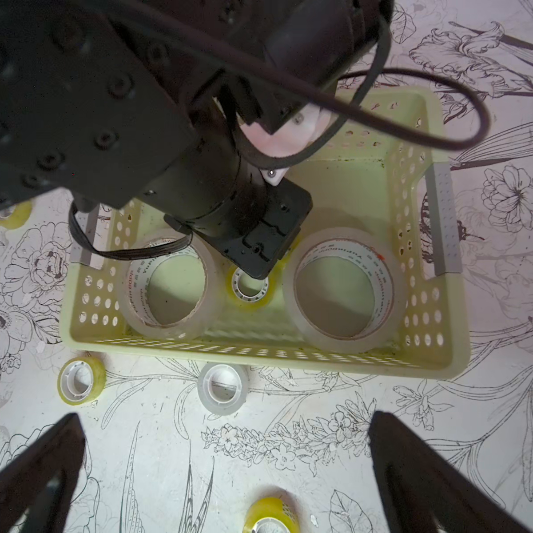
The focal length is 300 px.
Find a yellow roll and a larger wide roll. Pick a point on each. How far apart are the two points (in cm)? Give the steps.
Yellow roll: pixel (269, 513), depth ≈ 24.7 cm
Larger wide roll: pixel (346, 243), depth ≈ 26.6 cm
Difference in the image plane ≈ 22.1 cm
Depth difference = 26.6 − 24.7 = 1.9 cm
Straight-line distance = √(difference in the image plane² + depth difference²) = √(22.1² + 1.9²) = 22.2 cm
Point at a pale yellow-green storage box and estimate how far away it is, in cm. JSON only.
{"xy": [361, 176], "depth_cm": 31.8}
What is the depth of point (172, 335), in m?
0.261
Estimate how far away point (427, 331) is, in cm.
22.5
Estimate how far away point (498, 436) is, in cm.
24.6
